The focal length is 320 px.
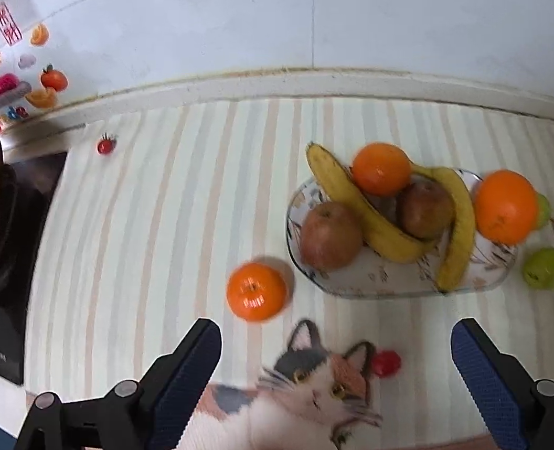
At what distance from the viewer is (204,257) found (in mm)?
377

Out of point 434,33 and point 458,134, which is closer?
point 434,33

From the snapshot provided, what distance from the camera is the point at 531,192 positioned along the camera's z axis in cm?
26.2

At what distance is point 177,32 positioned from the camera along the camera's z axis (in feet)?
1.220

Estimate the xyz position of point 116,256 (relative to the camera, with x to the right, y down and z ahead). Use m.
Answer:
(-0.216, 0.040, 0.392)

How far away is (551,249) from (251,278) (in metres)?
0.354

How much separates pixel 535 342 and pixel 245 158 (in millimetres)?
448

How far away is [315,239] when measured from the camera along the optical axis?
30.0 cm

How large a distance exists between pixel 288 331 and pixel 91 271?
0.280 m

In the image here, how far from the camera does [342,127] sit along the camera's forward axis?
43.4cm

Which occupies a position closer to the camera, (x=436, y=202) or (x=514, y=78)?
(x=436, y=202)

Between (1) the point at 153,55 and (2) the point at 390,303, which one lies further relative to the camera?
(1) the point at 153,55

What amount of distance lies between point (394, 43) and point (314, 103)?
0.149 m

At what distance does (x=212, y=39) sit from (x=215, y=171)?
0.609ft

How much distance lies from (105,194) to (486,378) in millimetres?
493

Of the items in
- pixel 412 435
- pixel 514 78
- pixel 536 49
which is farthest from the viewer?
pixel 514 78

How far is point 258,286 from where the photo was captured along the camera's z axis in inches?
12.06

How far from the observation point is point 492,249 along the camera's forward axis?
322 mm

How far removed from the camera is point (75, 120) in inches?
19.77

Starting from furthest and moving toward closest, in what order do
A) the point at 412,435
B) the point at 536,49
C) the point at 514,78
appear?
the point at 514,78 > the point at 536,49 > the point at 412,435

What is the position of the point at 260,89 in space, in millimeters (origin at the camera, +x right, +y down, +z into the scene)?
(-30, -203, 458)

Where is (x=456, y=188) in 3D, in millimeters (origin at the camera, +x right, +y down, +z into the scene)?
(204, -44, 327)

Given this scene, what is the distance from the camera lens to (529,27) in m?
0.280
